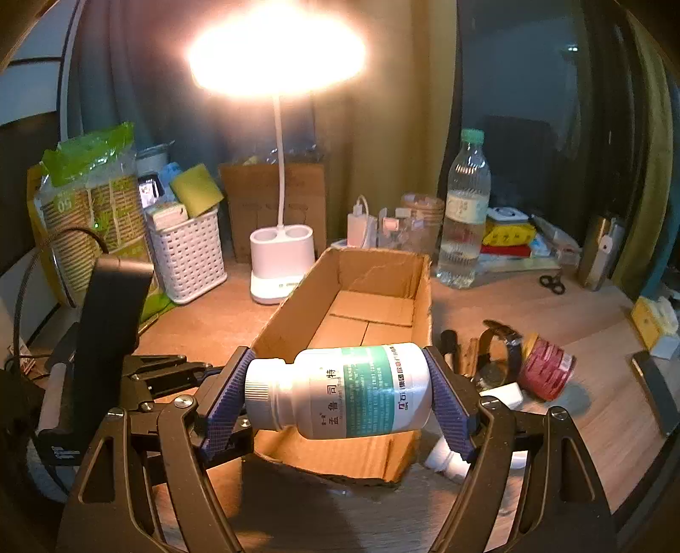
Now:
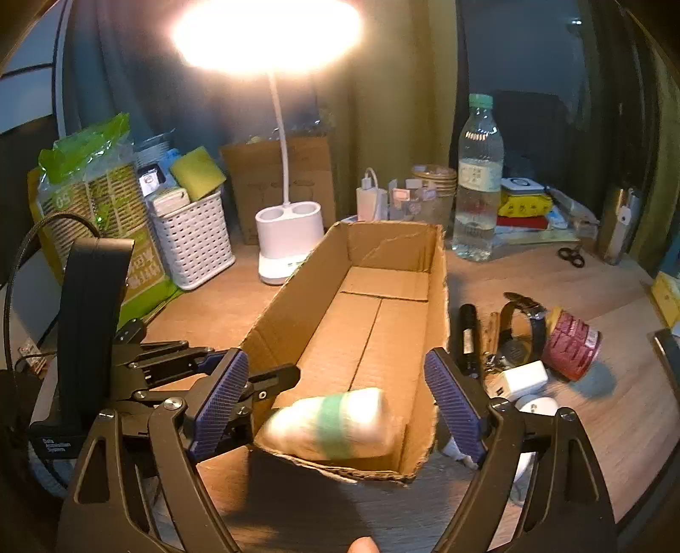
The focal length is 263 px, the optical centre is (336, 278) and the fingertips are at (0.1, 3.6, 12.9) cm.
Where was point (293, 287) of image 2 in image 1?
[287, 309]
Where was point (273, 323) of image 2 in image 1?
[268, 343]
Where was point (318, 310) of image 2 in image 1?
[308, 331]
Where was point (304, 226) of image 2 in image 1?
[296, 249]
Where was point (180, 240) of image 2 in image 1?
[176, 255]
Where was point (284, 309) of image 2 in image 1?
[278, 329]
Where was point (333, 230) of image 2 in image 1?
[325, 256]
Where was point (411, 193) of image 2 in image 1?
[400, 222]
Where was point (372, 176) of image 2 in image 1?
[364, 203]
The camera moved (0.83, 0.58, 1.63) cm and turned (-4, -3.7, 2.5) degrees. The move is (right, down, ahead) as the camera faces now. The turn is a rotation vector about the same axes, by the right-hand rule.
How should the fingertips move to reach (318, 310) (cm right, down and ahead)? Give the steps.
In image 1: (308, 331)
Lens distortion: small
With the camera's turn undone = (308, 331) rotated by (4, 3.7, -2.5) degrees = (327, 313)
Parallax in x = 327 − 318 = 9 px, too small to triangulate
Depth by eye ≈ 26.6 cm
Right of the camera = (x − centre x) × depth ÷ focal length = (318 − 336) × 26.6 ÷ 263 = -1.8 cm
Down from the camera = (y − centre y) × depth ÷ focal length = (310 − 278) × 26.6 ÷ 263 = 3.2 cm
From the fingertips = (right, down, depth) − fingertips = (-1.8, 3.2, 26.6) − (0.1, 3.6, 12.9) = (-1.9, -0.4, 13.7) cm
Between the fingers? no
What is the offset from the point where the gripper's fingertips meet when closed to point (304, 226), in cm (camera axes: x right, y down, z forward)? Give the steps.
In image 1: (296, 249)
Lens distortion: small
With the camera's turn undone = (296, 249) rotated by (4, 3.7, -2.5) degrees = (311, 232)
Parallax in x = 311 − 304 = 7 px, too small to triangulate
Depth by eye ≈ 34.2 cm
Right of the camera ≈ -4.3 cm
Down from the camera ≈ -6.9 cm
From the fingertips = (right, down, depth) − fingertips = (-4.3, -6.9, 34.2) − (0.1, 3.6, 12.9) = (-4.4, -10.5, 21.3) cm
Between the fingers? no
